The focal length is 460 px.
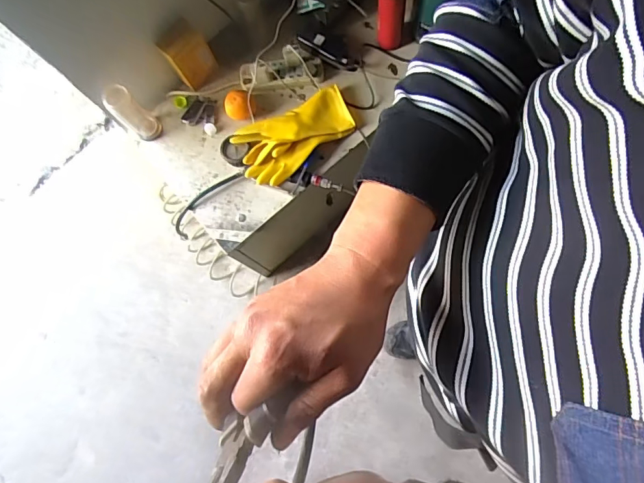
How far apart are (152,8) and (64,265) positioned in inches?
30.99

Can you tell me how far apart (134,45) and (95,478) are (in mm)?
1054

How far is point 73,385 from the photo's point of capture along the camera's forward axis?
1236 mm

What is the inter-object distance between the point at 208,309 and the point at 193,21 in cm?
71.7

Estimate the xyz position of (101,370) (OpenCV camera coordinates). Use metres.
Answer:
(-0.588, 0.343, 1.241)

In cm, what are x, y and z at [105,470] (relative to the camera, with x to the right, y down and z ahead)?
(-55.7, 58.9, 119.8)

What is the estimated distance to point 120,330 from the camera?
1255 millimetres

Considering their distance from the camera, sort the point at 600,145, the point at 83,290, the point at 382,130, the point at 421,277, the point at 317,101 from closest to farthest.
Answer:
1. the point at 600,145
2. the point at 382,130
3. the point at 421,277
4. the point at 317,101
5. the point at 83,290

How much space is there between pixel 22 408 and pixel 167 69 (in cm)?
96.8

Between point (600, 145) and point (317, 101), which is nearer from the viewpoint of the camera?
point (600, 145)

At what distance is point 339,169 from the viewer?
945 mm

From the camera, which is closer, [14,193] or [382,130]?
[382,130]

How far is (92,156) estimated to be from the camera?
1348mm

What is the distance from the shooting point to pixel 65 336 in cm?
125.3

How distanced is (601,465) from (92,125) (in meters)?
1.444

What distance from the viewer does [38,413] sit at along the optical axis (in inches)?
48.31

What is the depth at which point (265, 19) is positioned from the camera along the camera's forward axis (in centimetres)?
89.6

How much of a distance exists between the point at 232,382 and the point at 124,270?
3.659ft

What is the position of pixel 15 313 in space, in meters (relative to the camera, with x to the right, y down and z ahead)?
(-0.840, 0.196, 1.278)

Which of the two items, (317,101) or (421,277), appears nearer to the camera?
(421,277)

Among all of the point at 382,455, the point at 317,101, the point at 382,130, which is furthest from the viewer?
the point at 382,455

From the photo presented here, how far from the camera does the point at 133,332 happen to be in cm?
125.5

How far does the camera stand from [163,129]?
0.999m
